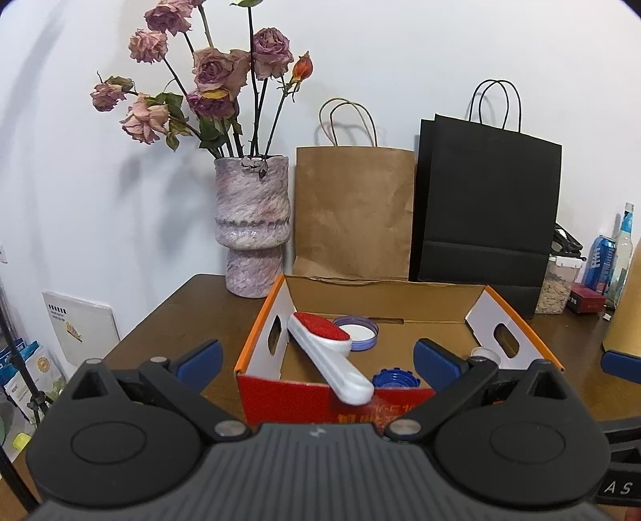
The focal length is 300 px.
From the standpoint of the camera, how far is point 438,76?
43.5 centimetres

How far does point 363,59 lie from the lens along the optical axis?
44.2 cm

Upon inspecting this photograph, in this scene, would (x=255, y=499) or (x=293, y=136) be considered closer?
(x=255, y=499)

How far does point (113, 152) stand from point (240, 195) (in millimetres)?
426

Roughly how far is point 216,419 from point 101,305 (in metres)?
0.90

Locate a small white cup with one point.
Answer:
(487, 355)

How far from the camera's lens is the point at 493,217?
16.25 inches

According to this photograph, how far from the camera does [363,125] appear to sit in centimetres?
48.9

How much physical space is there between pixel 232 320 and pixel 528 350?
16.25 inches

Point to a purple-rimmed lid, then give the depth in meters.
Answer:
(359,331), 0.395 meters

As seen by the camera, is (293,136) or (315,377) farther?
(293,136)

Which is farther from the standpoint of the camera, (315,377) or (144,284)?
(144,284)

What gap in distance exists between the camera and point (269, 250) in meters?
0.50

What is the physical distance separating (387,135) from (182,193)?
1.399ft

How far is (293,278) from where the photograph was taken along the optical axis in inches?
17.16

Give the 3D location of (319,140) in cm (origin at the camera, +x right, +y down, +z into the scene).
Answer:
(0.1, -22.9, 50.9)

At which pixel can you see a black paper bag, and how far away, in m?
[487,204], 0.409 m

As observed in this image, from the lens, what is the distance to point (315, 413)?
237 millimetres

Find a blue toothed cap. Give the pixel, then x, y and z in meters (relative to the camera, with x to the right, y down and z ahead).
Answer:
(395,379), at (0.080, 0.117, 0.291)

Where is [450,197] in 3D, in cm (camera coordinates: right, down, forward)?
(20.1, -10.7, 41.5)

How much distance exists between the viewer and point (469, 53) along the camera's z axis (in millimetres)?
405

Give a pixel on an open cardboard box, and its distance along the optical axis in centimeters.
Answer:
[401,401], 22.5 centimeters

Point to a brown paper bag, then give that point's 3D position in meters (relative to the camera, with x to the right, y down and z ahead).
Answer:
[355,213], at (0.059, -0.089, 0.481)
